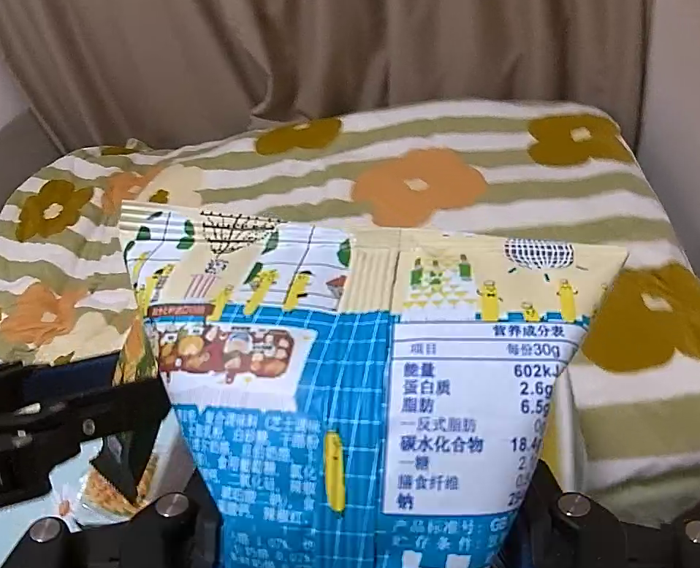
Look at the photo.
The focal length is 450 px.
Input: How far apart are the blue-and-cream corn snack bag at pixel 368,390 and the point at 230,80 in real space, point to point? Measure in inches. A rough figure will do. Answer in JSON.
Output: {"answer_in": 59}
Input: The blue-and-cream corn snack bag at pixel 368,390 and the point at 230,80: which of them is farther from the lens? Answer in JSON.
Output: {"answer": "point at 230,80"}
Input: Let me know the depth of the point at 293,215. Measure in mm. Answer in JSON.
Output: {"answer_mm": 944}
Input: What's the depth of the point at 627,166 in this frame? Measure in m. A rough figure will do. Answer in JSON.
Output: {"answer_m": 0.80}
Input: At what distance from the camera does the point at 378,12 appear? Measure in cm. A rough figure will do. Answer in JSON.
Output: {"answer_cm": 116}
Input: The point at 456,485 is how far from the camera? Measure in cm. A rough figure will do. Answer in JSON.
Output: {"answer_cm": 7}
